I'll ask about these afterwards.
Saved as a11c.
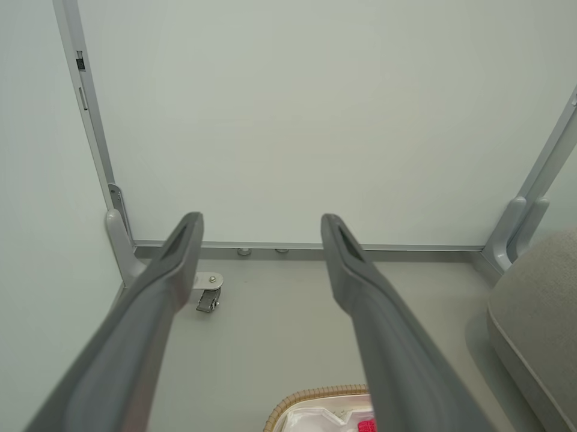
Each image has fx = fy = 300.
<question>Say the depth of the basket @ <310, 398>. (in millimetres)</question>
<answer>roughly 396 mm</answer>
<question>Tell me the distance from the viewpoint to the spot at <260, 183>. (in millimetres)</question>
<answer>roughly 639 mm</answer>
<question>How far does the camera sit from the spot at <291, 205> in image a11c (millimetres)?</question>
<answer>roughly 683 mm</answer>
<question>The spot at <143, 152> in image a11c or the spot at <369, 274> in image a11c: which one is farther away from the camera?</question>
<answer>the spot at <143, 152> in image a11c</answer>
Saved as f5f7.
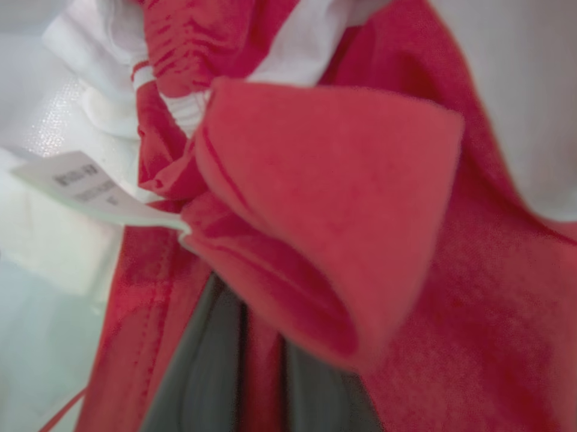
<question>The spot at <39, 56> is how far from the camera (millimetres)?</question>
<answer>roughly 97 mm</answer>
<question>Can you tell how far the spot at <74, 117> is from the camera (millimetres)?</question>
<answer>roughly 116 mm</answer>
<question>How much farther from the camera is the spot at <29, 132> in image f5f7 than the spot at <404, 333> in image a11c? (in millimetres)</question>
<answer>39 mm</answer>
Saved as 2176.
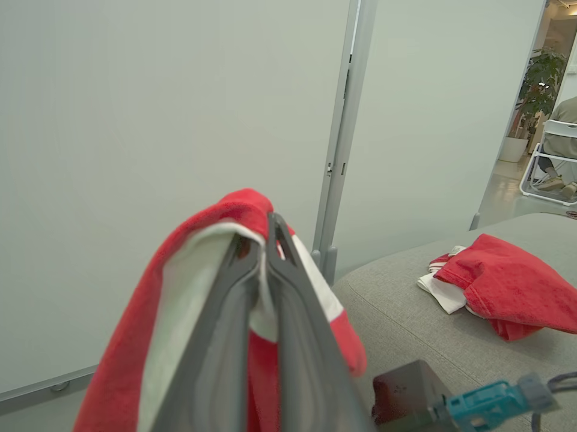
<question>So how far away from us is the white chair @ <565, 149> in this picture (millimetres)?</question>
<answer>roughly 2444 mm</answer>
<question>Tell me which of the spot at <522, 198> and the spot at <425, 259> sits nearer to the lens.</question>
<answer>the spot at <425, 259></answer>
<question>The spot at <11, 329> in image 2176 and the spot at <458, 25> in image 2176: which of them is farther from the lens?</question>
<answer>the spot at <458, 25> in image 2176</answer>
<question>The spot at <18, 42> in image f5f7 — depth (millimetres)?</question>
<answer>roughly 88 mm</answer>
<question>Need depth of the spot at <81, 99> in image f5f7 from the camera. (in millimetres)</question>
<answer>roughly 115 mm</answer>
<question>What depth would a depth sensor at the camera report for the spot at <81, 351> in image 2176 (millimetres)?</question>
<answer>roughly 553 mm</answer>
